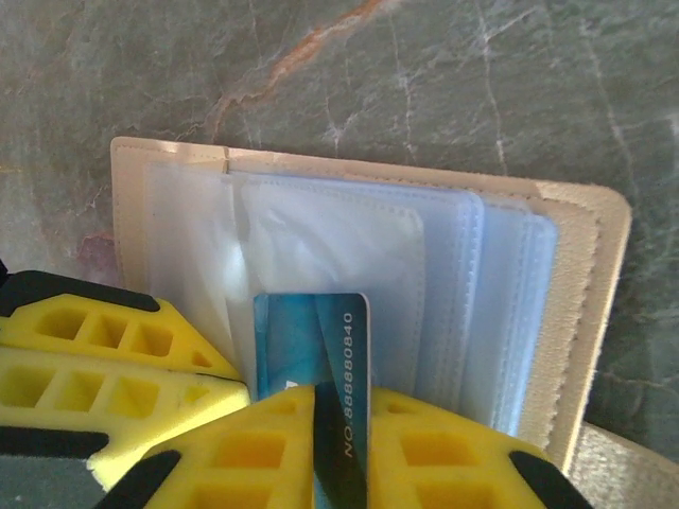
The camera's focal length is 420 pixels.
> Of the spot at <477, 403> and the spot at <271, 347>, which one is farther from the camera?
A: the spot at <477, 403> B: the spot at <271, 347>
B
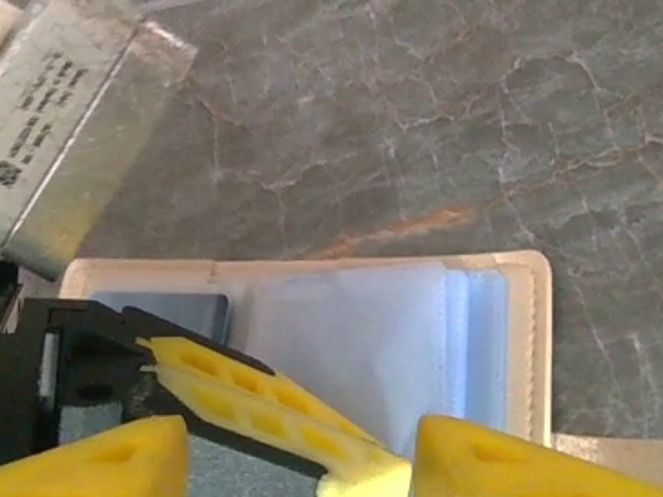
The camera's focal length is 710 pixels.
> Of the spot at <321, 430> and the spot at <629, 79>, which one is farther from the camera?
A: the spot at <321, 430> B: the spot at <629, 79>
B
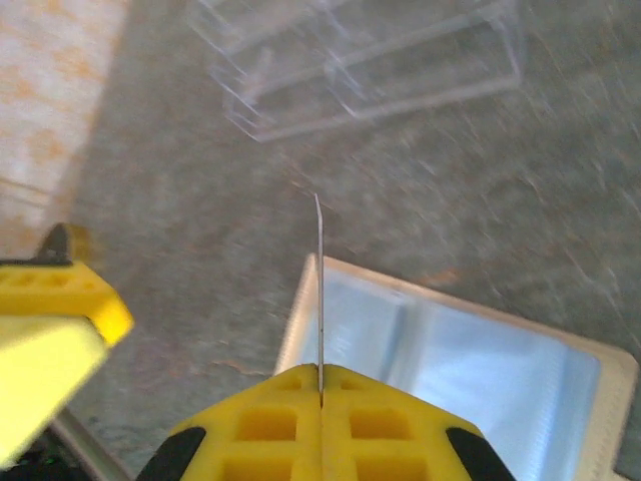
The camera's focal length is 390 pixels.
> Of the spot at <279, 107> and the spot at <425, 221>, which one is farther from the camera?
A: the spot at <279, 107> B: the spot at <425, 221>
A
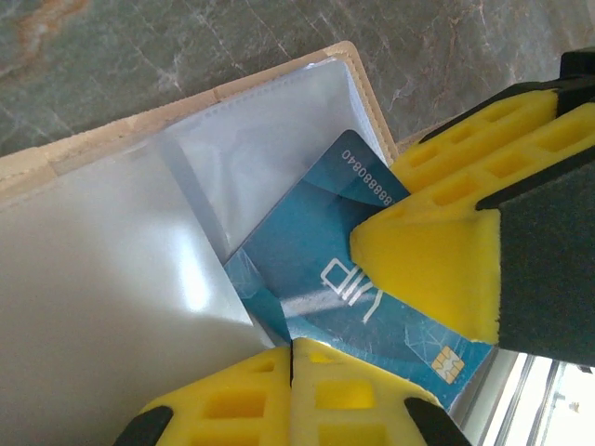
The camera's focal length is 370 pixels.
> Of the spot at <575, 44> and the spot at <27, 395>, which one is farther from the camera?
A: the spot at <575, 44> B: the spot at <27, 395>
A
